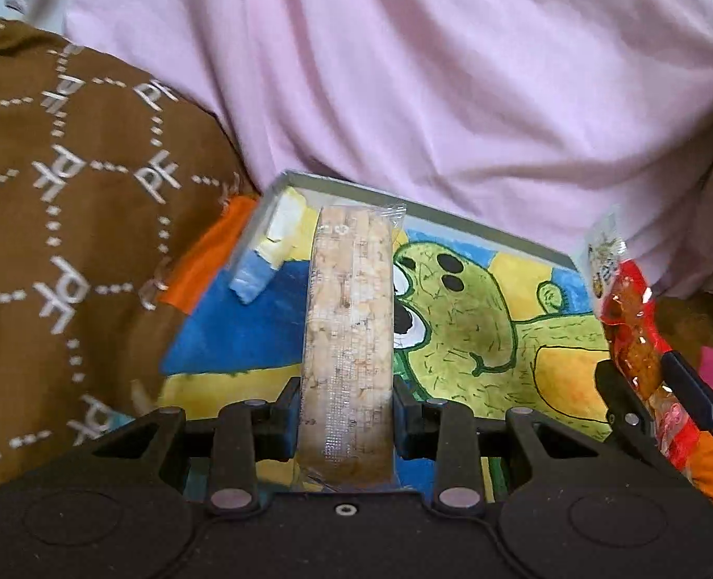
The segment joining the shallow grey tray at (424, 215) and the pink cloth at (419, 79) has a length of 12.0 centimetres.
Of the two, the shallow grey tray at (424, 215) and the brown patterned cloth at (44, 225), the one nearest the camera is the brown patterned cloth.
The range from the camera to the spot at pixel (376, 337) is 14.2 centimetres.
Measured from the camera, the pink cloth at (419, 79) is 29.4 centimetres away.
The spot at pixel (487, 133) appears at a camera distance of 30.6 centimetres.
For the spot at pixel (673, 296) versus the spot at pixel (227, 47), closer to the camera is the spot at pixel (227, 47).
